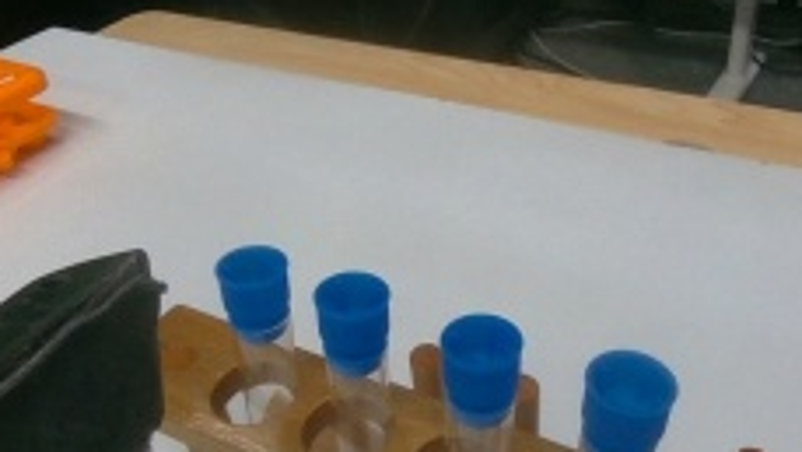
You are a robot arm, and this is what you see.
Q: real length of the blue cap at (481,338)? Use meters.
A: Roughly 0.021m at its longest.
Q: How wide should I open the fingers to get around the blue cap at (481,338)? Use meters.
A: That'd be about 0.015m.
